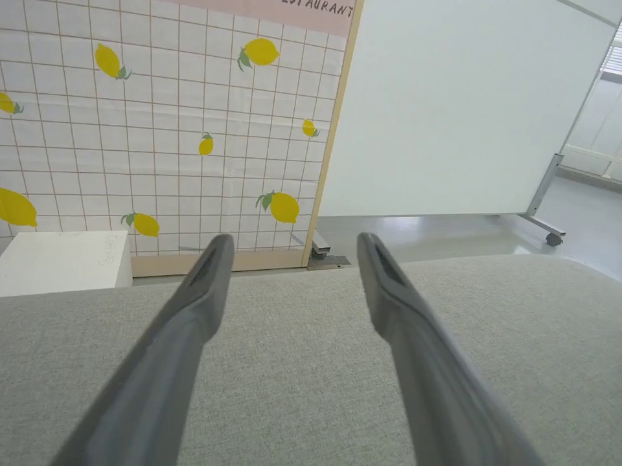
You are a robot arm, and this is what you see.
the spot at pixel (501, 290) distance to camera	15.3 in
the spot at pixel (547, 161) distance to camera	57.9 in
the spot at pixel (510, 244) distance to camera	56.6 in
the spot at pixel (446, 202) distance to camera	53.4 in
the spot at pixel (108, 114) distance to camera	22.8 in
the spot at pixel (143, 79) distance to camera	22.5 in
